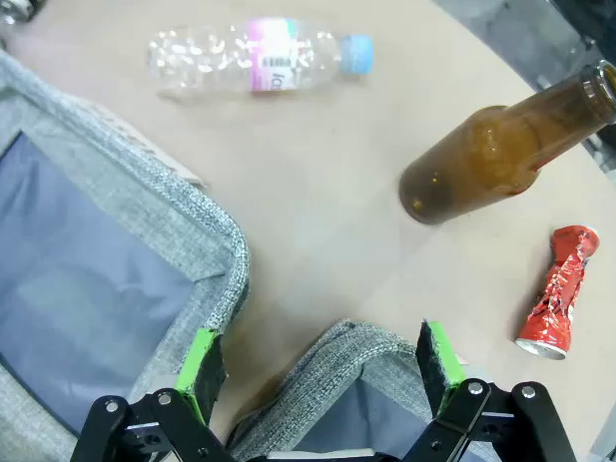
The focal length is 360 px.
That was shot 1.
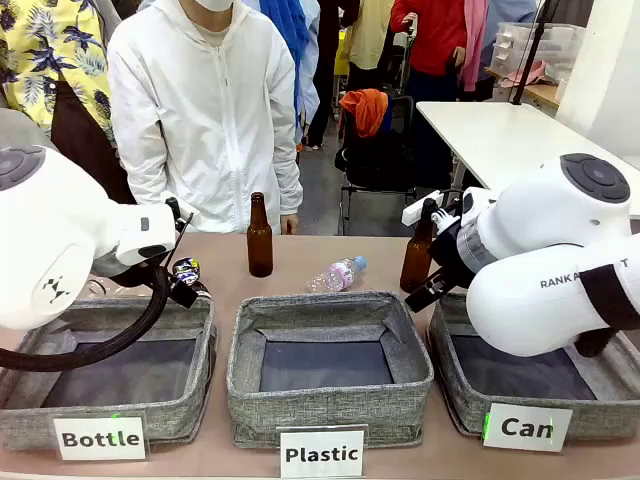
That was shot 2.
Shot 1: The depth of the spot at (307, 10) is 29.7 centimeters.
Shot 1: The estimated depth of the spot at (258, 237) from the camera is 26.0 centimeters.
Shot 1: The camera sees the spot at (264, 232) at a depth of 26.2 centimeters.
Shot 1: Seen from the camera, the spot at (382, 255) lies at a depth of 27.2 centimeters.
